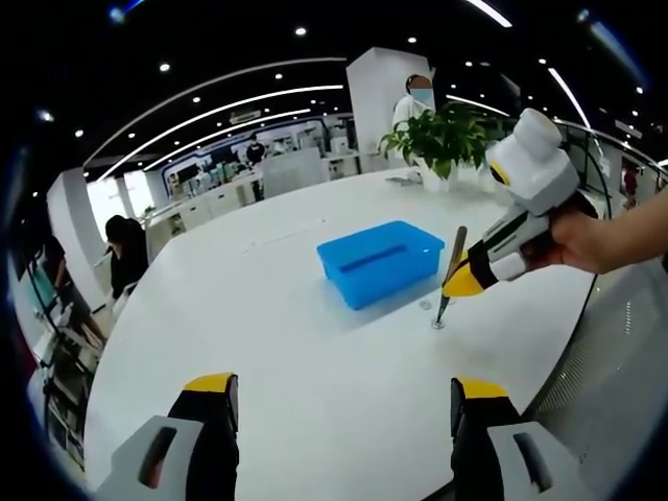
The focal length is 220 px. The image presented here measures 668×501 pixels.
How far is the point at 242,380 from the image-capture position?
0.222m

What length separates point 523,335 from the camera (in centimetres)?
20.3

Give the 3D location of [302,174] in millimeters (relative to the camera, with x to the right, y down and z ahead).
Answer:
(-342, -746, 1581)

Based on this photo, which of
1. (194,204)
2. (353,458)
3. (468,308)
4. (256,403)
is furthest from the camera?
(194,204)

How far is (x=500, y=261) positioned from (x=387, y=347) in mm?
154

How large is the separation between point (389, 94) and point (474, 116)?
2.472 meters

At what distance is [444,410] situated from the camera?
0.535 feet

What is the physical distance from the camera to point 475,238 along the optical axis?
413mm

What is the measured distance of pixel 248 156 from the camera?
14.049 ft

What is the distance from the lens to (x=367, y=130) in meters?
2.888

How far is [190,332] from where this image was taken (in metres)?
0.300

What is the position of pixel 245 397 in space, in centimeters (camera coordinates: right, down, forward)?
(-11.4, 14.4, 20.3)

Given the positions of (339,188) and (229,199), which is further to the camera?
(229,199)

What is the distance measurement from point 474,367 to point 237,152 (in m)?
5.562

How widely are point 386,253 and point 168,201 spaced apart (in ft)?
18.409

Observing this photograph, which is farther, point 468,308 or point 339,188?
point 339,188

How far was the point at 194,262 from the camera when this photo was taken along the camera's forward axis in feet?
1.774
